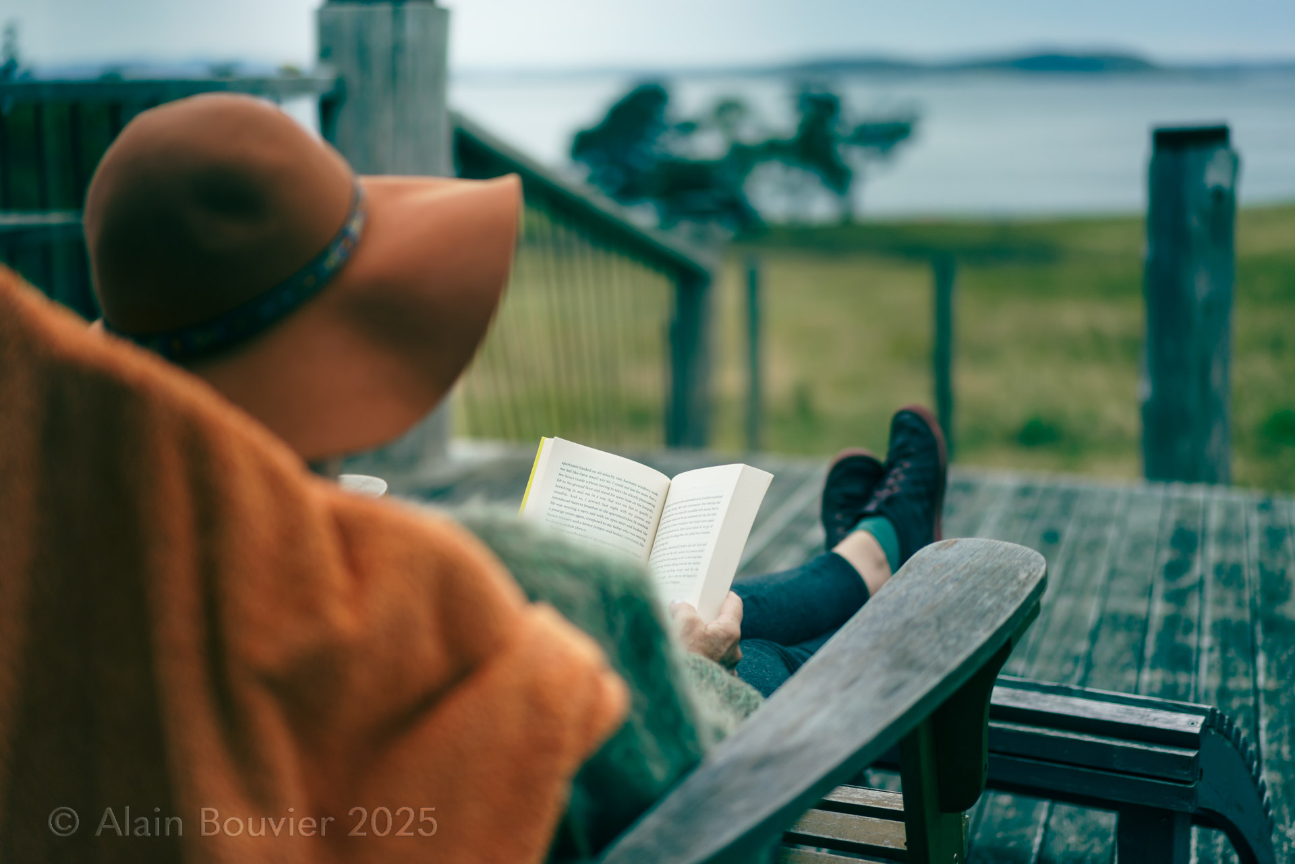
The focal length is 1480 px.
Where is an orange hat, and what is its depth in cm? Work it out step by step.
Location: (294, 270)
Edge pixels: (88, 192), (481, 340)
Apparent span = √((481 - 88)² + (340 - 192)²) = 420 px
Actual span ≈ 32.7 cm
Distance = focal length × actual span / apparent span = 1480 × 32.7 / 420 = 115.2 cm
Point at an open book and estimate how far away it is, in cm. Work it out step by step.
Location: (651, 516)
Edge pixels: (533, 474), (744, 544)
Apparent span = √((744 - 533)² + (544 - 474)²) = 222 px
Actual span ≈ 23.7 cm
Distance = focal length × actual span / apparent span = 1480 × 23.7 / 222 = 158.0 cm
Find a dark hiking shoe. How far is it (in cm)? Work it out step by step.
Location: (913, 479)
Edge pixels: (902, 565), (918, 406)
Apparent span = √((918 - 902)² + (565 - 406)²) = 160 px
Actual span ≈ 22.0 cm
Distance = focal length × actual span / apparent span = 1480 × 22.0 / 160 = 203.5 cm
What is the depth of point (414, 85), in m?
3.000
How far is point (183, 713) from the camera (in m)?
0.998
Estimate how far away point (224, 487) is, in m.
1.000
